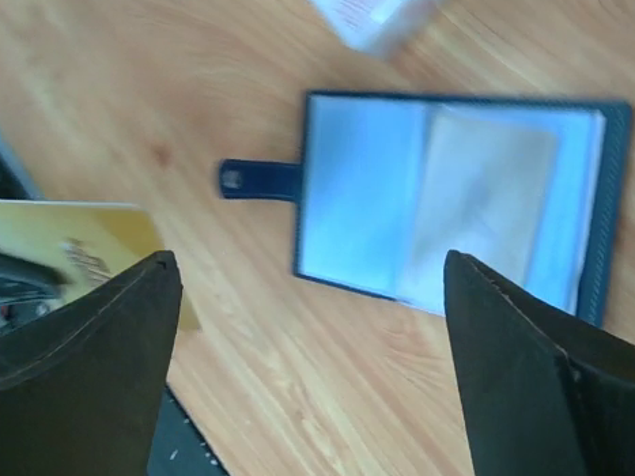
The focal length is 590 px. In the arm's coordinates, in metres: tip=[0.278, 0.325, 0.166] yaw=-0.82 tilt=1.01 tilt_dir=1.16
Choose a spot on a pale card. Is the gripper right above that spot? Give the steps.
Pale card: pixel (488, 191)
Going straight down, the gripper lands at: (472, 234)
Error right in the image ≈ 0.011 m
Error up in the image ≈ 0.019 m
Image right, in the arm's axes = (cos(yaw), sin(yaw)) = (cos(-0.82), sin(-0.82)) = (0.682, -0.731)
Image up, in the arm's axes = (-sin(yaw), cos(yaw)) = (0.731, 0.682)
Move = error right × image right + error up × image up = 0.011 × (0.682, -0.731) + 0.019 × (0.731, 0.682) = (0.021, 0.005) m
Target = tip + move = (0.278, 0.325) + (0.021, 0.005) = (0.299, 0.330) m
Distance to move = √(0.021² + 0.005²) = 0.022 m
Lined up (within 0.02 m)? 0.022 ≥ 0.02, so no
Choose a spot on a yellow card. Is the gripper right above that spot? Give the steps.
Yellow card: pixel (80, 252)
Going straight down, the gripper lands at: (472, 234)
Error right in the image ≈ -0.069 m
Error up in the image ≈ 0.001 m
Image right, in the arm's axes = (cos(yaw), sin(yaw)) = (cos(-0.82), sin(-0.82)) = (0.682, -0.731)
Image up, in the arm's axes = (-sin(yaw), cos(yaw)) = (0.731, 0.682)
Move = error right × image right + error up × image up = -0.069 × (0.682, -0.731) + 0.001 × (0.731, 0.682) = (-0.046, 0.051) m
Target = tip + move = (0.278, 0.325) + (-0.046, 0.051) = (0.232, 0.376) m
Distance to move = √((-0.046)² + 0.051²) = 0.069 m
Lined up (within 0.02 m)? 0.069 ≥ 0.02, so no
